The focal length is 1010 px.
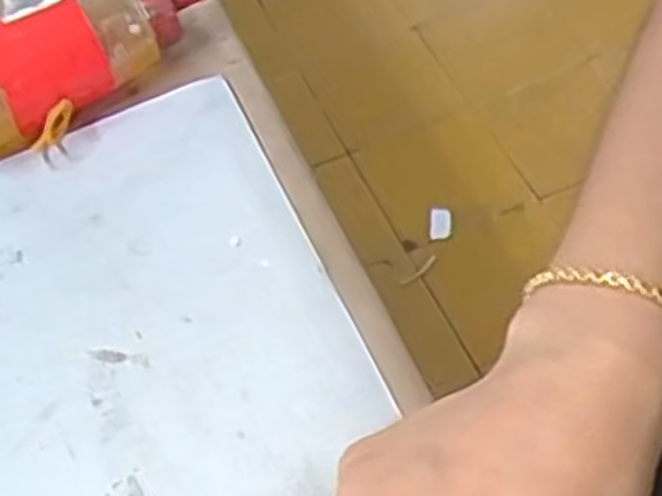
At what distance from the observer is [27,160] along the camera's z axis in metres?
0.460

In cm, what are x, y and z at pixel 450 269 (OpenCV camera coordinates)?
(15.6, 2.8, 133.0)

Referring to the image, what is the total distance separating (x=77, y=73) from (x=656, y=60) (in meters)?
0.250

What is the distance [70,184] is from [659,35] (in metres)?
0.254

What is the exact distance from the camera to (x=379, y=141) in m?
1.466

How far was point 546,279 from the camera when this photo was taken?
31.0 cm

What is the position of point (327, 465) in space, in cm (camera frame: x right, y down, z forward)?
(-0.1, 7.7, 36.0)

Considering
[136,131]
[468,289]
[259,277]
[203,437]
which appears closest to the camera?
[203,437]

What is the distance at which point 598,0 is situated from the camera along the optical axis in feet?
5.446

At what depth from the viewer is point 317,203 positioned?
0.442m

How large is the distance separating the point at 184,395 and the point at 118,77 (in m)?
0.164

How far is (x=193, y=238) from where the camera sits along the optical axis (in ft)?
1.403

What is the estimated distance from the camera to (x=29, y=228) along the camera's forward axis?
0.440m

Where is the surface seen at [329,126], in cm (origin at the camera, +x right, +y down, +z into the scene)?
(-0.2, -17.5, 147.0)

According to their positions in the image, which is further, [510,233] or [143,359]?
[510,233]

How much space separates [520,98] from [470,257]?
0.333 metres

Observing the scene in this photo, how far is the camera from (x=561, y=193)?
4.596 ft

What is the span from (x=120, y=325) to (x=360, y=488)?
16.1 cm

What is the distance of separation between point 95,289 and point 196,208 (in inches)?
2.18

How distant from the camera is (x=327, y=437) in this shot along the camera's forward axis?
0.368m

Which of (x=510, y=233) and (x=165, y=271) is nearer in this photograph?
(x=165, y=271)

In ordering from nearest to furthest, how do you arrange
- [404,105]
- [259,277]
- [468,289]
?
[259,277] < [468,289] < [404,105]

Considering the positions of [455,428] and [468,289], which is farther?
[468,289]
